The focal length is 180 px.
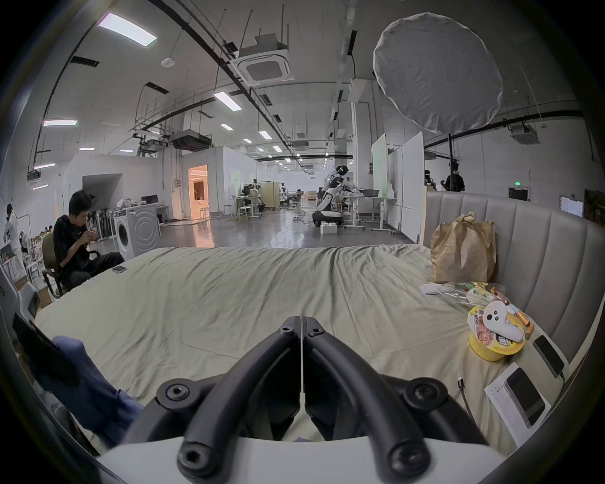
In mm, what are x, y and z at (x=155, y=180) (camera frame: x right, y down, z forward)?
(-6091, -2562, 5454)

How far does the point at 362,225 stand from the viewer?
4.190 m

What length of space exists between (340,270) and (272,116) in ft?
25.628

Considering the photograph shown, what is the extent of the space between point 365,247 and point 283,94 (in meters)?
6.970

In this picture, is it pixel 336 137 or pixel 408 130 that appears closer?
pixel 408 130

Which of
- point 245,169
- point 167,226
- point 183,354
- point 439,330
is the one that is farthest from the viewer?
point 245,169

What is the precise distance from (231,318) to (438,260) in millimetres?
735

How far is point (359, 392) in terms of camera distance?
45mm

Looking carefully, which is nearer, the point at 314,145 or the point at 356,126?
the point at 356,126

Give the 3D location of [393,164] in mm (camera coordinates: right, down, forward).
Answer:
(1995, -1715, 3392)

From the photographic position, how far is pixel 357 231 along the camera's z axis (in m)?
3.601

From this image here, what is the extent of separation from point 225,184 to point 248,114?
298.2 centimetres

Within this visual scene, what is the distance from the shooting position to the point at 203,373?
255mm

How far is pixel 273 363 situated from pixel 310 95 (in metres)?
7.504

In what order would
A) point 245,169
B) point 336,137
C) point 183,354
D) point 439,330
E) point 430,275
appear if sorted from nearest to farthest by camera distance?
1. point 183,354
2. point 439,330
3. point 430,275
4. point 336,137
5. point 245,169

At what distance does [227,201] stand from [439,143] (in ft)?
32.149

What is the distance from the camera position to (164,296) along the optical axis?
503 millimetres

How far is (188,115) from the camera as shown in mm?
4927

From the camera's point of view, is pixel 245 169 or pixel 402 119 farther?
pixel 245 169

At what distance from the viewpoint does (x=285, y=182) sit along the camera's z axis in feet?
23.679

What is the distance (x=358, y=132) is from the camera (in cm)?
507.5

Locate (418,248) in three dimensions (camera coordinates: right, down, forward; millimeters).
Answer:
(700, 35, 936)

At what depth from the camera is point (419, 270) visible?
0.660 m
